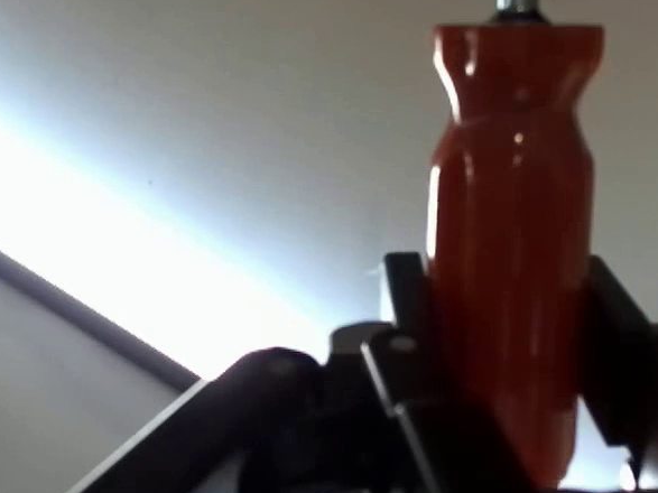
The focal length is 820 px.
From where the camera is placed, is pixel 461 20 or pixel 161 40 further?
pixel 161 40

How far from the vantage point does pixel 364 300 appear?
43.3 centimetres

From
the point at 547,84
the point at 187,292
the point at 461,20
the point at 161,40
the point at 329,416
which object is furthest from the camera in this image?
the point at 187,292

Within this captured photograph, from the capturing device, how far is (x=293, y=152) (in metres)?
0.417

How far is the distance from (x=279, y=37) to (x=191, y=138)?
0.074 m

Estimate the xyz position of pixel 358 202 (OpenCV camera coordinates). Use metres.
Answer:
(0.015, -0.023, 0.415)

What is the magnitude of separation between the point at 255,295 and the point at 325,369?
0.327 metres

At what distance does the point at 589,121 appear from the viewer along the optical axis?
36.7cm

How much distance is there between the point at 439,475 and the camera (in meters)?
0.090

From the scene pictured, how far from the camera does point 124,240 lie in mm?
463

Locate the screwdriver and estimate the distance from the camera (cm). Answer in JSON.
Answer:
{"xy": [516, 98], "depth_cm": 14.1}

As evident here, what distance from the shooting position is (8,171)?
1.553 ft

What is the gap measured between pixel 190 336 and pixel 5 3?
8.12 inches

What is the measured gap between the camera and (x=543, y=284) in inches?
5.62

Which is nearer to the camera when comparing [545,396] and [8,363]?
[545,396]

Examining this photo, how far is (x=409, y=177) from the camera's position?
1.321 ft

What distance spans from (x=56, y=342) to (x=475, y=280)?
1.058 feet

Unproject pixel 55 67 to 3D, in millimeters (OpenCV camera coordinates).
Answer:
(-146, -96, 443)
